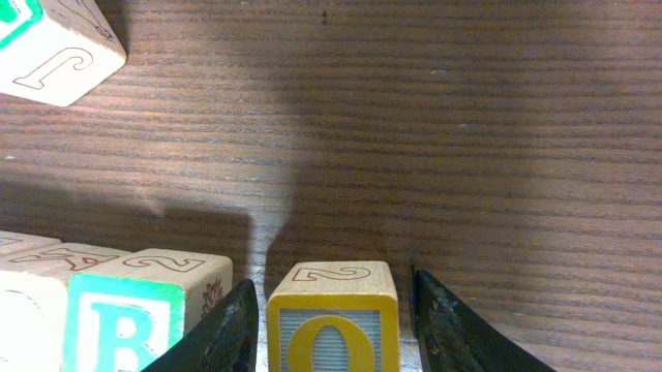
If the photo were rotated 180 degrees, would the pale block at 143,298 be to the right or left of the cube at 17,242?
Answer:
left
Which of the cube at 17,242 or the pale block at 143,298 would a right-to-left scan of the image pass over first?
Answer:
the pale block
